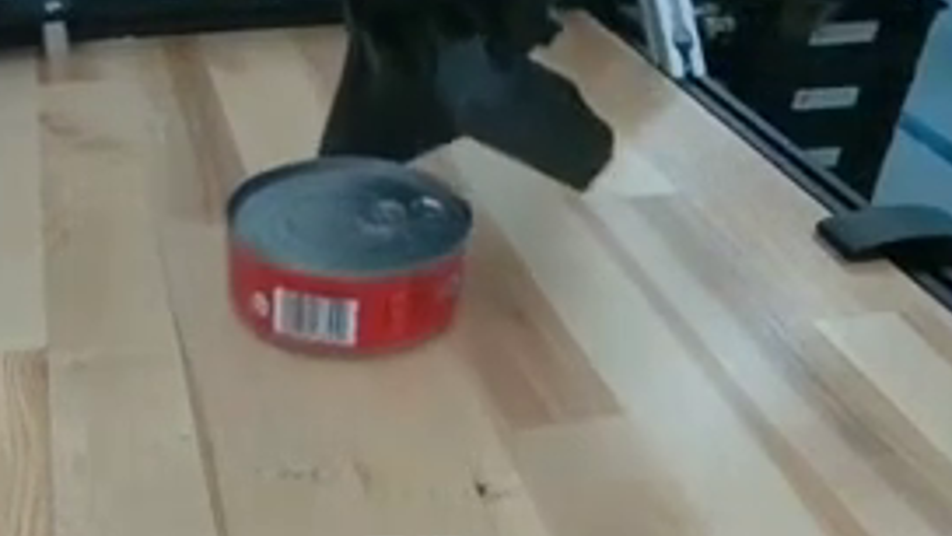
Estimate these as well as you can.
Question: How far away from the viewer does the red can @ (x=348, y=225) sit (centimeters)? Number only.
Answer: 37.9

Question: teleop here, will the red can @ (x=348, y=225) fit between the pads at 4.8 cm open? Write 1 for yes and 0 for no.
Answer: 0

